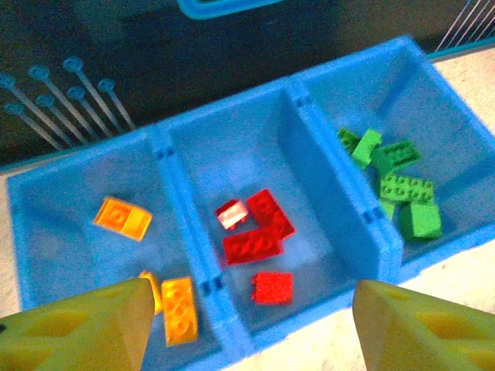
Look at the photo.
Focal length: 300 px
Seen from in front of a backlit sign showing this photo, does the yellow brick near x=179, y=308 appear to the left or right of the red rectangular plastic brick near x=265, y=209? Answer in JSON.
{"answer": "left"}
If the yellow brick near x=179, y=308 is going to bump into the red rectangular plastic brick near x=265, y=209 by moving sideways, it has to move which way in the picture, left or right? Answer in JSON.
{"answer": "right"}
Treating the picture as a map oriented with south at the top, which is further south: the red rectangular plastic brick near x=265, y=209 or the yellow brick near x=179, y=308? Answer in JSON.
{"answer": "the red rectangular plastic brick"}
